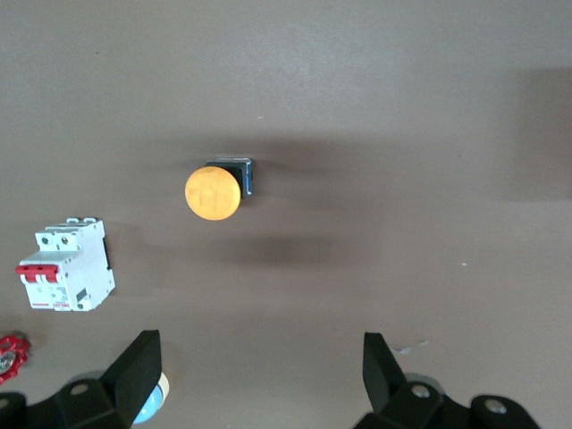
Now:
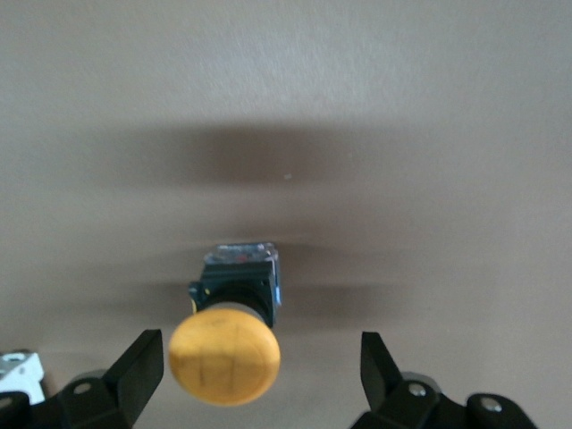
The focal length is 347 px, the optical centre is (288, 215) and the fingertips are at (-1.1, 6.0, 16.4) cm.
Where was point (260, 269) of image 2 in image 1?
[238, 164]
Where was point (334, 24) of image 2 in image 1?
[292, 29]
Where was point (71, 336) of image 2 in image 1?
[123, 211]
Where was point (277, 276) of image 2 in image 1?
[249, 175]
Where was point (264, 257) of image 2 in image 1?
[242, 161]
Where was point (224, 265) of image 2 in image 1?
[218, 162]
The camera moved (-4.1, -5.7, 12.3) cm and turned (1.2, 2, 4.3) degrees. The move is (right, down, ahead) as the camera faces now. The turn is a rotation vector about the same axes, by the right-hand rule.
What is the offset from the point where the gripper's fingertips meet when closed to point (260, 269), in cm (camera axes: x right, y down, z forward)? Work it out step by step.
In image 1: (238, 164)
Lens distortion: small
With the camera's turn undone = (238, 164) rotated by (-1.2, -2, -4.3) degrees = (222, 175)
Shift in y = 175 - 269 = -94 px
Pixels from centre = 175 - 215 = -40 px
Depth = (focal length · move down - pixels from centre · move ahead) / shift = (347 · (-5.7) - (-40) · 12.3) / (-94) = (-1977.9 - (-492)) / (-94) = -1485.9 / (-94) = 15.8 cm
Right of the camera = (x - centre x) · depth / focal length = (260 - 288) · 15.8 / 347 = -1.3 cm
Down from the camera = (y - centre y) · depth / focal length = (269 - 215) · 15.8 / 347 = 2.5 cm
Offset = (right, down, depth) - fingertips = (-1.3, 2.5, 15.8) - (-1.1, 6.0, 16.4) = (-0.2, -3.5, -0.6) cm
Between the fingers? no
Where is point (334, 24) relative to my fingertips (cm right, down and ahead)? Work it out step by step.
In image 1: (292, 29)
Lens distortion: small
With the camera's turn undone = (292, 29) rotated by (-1.2, -2, -4.3) degrees = (266, 39)
Shift in x = 266 - 334 = -68 px
Pixels from centre = 266 - 288 = -22 px
Depth = (focal length · move right - pixels from centre · move ahead) / shift = (347 · (-4.1) - (-22) · 12.3) / (-68) = (-1422.7 - (-270.6)) / (-68) = -1152.1 / (-68) = 16.9 cm
Right of the camera = (x - centre x) · depth / focal length = (334 - 288) · 16.9 / 347 = 2.2 cm
Down from the camera = (y - centre y) · depth / focal length = (24 - 215) · 16.9 / 347 = -9.3 cm
Offset = (right, down, depth) - fingertips = (2.2, -9.3, 16.9) - (-1.1, 6.0, 16.4) = (3.3, -15.3, 0.5) cm
Between the fingers? no
